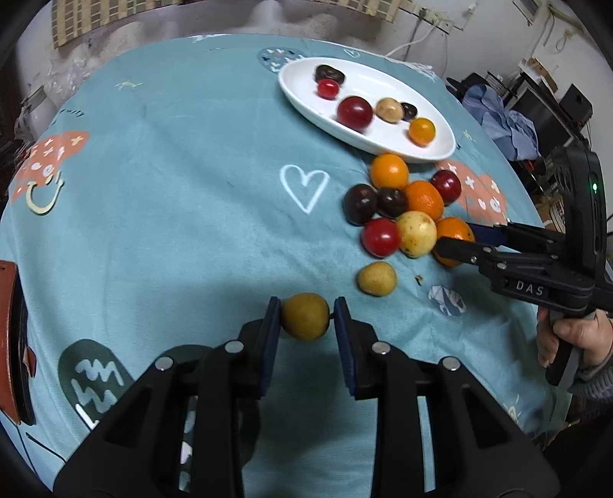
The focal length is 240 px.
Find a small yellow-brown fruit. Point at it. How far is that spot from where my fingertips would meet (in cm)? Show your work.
Where the fingertips would meet: pixel (305, 304), depth ≈ 13.1 cm
Small yellow-brown fruit: pixel (305, 316), depth ≈ 11.2 cm
Forward = object depth - fingertip depth = 11.2 - 13.1 = -1.9 cm
Right of the fingertips ≈ 0.0 cm
Down from the fingertips ≈ 0.1 cm
Total distance = √(forward² + right² + down²) = √((-1.9)² + 0.0² + 0.1²) = 1.9 cm
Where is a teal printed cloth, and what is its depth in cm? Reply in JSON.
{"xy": [172, 192], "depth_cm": 16.7}
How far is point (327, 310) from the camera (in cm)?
11.9
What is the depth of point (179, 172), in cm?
17.6
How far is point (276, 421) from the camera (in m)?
0.112
